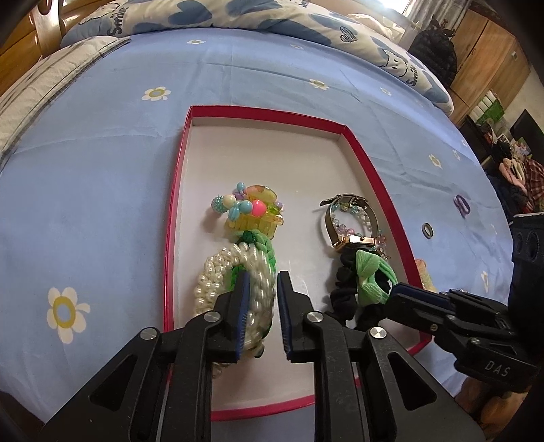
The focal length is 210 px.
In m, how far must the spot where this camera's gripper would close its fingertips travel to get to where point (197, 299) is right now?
0.042

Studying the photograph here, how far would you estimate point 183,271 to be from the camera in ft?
0.478

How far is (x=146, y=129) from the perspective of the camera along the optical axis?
209 millimetres

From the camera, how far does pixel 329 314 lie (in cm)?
14.2

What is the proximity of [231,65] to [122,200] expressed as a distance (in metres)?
0.348

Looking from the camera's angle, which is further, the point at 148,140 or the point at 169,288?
the point at 148,140

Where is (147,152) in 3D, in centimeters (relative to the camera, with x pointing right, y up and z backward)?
(-12.4, 7.7, -19.2)

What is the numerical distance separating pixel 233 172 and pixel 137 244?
0.371ft

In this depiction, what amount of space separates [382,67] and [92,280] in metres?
1.084

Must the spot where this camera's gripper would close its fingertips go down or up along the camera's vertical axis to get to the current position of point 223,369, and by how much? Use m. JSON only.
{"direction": "down", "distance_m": 0.062}

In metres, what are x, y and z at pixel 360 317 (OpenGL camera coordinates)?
(0.081, -0.076, -0.149)

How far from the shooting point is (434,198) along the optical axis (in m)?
0.288

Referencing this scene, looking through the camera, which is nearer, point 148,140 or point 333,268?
point 333,268

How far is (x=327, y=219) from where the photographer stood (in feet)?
0.621

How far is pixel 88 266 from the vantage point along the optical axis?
0.125 m

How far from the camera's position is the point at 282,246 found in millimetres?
175

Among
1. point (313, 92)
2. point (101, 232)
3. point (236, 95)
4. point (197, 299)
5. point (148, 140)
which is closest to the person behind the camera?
point (197, 299)

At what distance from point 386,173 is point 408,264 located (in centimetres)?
15.8

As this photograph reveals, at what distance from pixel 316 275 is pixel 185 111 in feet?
0.827

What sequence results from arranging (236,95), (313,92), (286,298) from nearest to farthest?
(286,298) < (236,95) < (313,92)

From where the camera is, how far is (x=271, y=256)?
15.7cm

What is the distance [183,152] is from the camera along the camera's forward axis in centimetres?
18.9

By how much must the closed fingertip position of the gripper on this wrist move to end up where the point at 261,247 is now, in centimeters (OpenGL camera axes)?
(-0.1, 1.8, -2.4)

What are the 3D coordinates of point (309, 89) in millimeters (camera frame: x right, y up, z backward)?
(91, 260, -339)

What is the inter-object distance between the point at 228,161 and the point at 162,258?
0.118 m

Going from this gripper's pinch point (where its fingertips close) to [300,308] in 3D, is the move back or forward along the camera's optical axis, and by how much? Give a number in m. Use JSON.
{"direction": "back", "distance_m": 0.045}
